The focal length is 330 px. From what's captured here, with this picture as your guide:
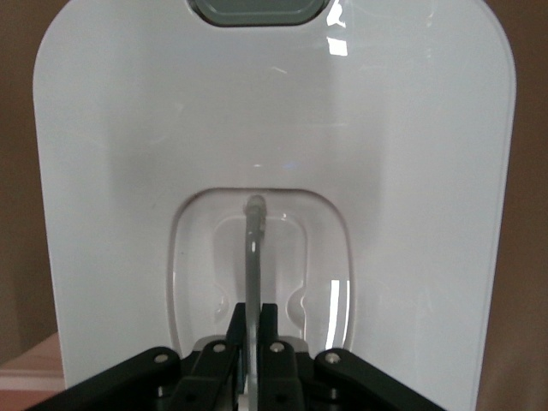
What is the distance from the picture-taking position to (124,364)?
0.107 meters

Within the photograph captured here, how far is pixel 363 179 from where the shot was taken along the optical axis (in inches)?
6.20

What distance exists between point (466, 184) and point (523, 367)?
38.5 centimetres

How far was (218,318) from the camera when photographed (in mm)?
179

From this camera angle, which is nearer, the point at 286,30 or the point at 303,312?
the point at 286,30

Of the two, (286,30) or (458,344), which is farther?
(458,344)

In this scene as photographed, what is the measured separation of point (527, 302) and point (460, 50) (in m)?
0.372

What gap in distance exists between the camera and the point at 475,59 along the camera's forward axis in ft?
0.476

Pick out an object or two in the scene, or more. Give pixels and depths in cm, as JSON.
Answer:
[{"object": "thin handle", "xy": [254, 258], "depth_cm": 15.9}]

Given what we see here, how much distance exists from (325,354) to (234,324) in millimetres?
44

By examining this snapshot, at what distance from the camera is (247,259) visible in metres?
0.160

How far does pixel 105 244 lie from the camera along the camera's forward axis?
0.567 feet

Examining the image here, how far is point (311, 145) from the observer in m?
0.157

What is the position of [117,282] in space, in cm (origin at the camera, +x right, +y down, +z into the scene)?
(-8.5, 3.9, 17.6)

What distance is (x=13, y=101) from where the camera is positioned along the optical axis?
1.223ft

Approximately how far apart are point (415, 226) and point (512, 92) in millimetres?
208

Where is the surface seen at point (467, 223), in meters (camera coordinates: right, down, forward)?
(0.093, 0.007, 0.159)
